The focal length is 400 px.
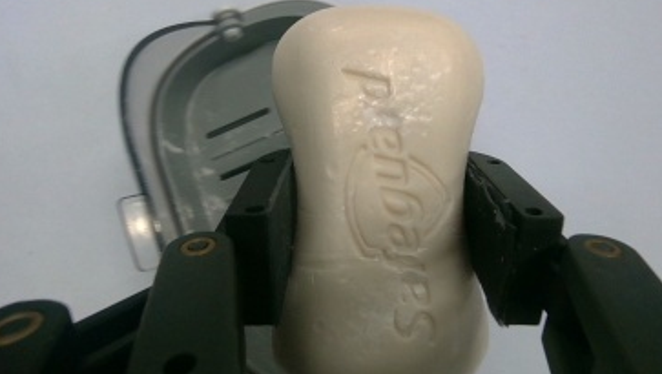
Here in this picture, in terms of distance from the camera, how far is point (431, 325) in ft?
0.291

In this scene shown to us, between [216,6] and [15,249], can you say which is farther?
[216,6]

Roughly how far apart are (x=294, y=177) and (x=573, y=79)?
16.3cm

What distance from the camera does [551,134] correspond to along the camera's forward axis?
7.19 inches

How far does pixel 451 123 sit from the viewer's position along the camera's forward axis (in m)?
0.093

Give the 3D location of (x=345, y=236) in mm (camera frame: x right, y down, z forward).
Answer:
(3, 11, 92)

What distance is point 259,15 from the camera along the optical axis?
13.0 centimetres

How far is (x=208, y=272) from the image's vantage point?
6.9 centimetres

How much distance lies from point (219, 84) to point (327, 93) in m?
0.065

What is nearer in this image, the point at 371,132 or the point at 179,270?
the point at 179,270

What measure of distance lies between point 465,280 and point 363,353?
30 mm

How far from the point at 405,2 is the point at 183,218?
0.455ft

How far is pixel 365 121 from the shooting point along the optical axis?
0.092 meters

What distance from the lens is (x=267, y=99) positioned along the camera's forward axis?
0.140 meters

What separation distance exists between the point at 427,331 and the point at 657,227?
6.44 inches

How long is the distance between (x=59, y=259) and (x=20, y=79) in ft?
0.243

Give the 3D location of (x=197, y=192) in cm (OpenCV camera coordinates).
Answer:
(-4.6, 0.2, 13.9)

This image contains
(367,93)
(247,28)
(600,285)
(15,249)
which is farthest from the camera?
(15,249)

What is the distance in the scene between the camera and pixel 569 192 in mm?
179

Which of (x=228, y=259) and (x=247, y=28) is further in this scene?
(x=247, y=28)

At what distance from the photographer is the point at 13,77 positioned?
0.537ft

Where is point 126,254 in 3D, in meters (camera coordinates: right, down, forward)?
(-0.079, 0.026, 0.157)

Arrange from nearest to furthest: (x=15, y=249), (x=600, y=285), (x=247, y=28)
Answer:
1. (x=600, y=285)
2. (x=247, y=28)
3. (x=15, y=249)
